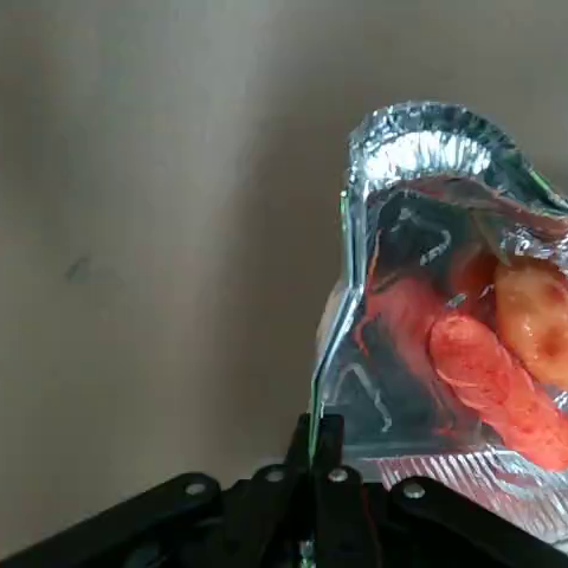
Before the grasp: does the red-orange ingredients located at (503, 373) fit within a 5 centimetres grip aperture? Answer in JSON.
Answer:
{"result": true}
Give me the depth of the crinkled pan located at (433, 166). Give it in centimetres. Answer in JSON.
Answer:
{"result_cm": 14.8}
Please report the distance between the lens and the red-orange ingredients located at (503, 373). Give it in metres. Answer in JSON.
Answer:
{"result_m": 0.163}
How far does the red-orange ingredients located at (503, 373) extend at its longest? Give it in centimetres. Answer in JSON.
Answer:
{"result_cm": 7.1}
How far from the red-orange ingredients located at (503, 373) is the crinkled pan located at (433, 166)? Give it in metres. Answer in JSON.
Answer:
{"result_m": 0.076}
